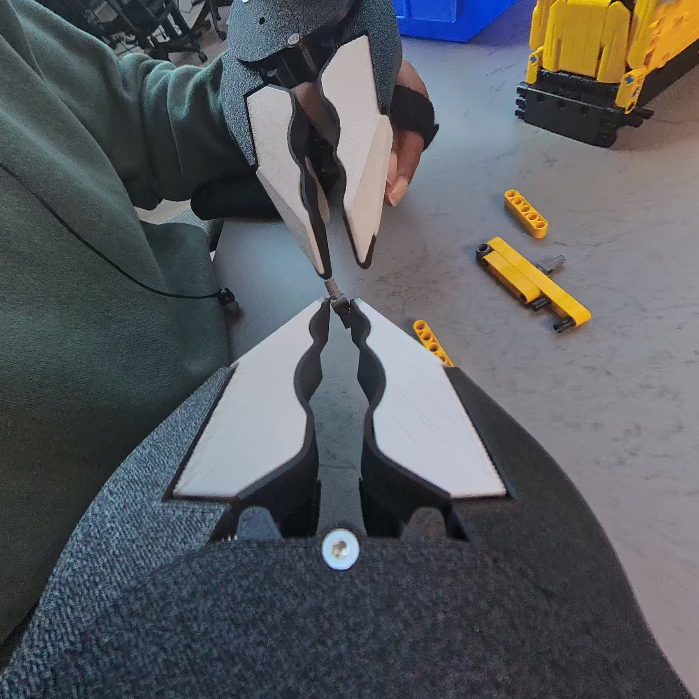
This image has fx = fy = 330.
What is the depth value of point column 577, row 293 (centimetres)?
about 17.8 centimetres
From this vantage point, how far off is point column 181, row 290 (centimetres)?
about 25.0 centimetres
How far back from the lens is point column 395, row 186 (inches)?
about 7.1 inches
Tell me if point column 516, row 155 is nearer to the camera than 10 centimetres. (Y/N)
N
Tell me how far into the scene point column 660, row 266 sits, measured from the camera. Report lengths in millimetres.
about 169 millimetres
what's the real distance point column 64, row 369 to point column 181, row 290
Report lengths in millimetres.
about 115 millimetres
